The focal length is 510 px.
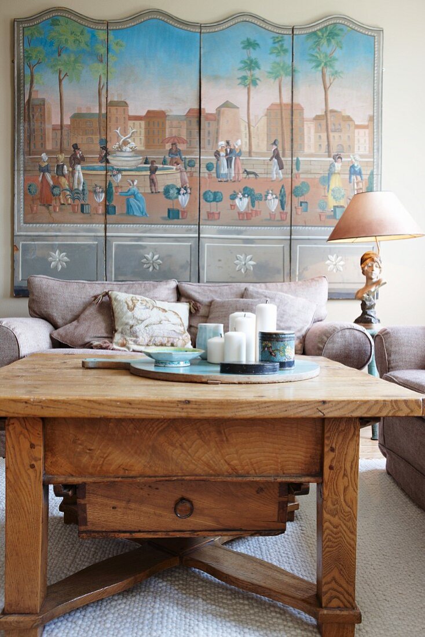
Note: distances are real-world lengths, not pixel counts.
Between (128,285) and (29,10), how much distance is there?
6.32ft

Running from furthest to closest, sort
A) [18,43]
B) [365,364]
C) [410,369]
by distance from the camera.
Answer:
[18,43] → [365,364] → [410,369]

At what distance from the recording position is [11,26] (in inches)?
129

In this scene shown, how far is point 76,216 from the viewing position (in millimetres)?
3287

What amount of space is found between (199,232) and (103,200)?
0.64 m

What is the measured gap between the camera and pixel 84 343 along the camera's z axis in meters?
2.67

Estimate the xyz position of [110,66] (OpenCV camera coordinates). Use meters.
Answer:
(-0.65, -1.60, 3.26)

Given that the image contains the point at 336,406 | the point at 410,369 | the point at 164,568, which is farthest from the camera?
the point at 410,369

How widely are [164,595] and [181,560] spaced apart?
0.11m

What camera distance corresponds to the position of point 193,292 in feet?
9.64

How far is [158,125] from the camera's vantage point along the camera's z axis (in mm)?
3293

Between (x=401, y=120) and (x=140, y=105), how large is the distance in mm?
1706

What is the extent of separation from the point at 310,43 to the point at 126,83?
1.21 metres

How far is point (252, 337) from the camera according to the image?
4.83ft

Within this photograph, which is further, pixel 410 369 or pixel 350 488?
pixel 410 369

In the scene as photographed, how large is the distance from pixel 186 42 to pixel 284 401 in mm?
2981

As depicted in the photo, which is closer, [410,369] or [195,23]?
[410,369]

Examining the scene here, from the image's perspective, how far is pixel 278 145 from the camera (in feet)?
10.9

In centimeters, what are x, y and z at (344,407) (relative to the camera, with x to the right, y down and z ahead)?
(26, 18, 103)

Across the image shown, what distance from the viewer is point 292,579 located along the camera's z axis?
1.20 metres

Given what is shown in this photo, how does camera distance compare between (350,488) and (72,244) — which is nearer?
(350,488)

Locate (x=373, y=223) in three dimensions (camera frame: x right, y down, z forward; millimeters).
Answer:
(871, -513, 2785)

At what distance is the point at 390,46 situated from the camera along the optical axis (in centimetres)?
336
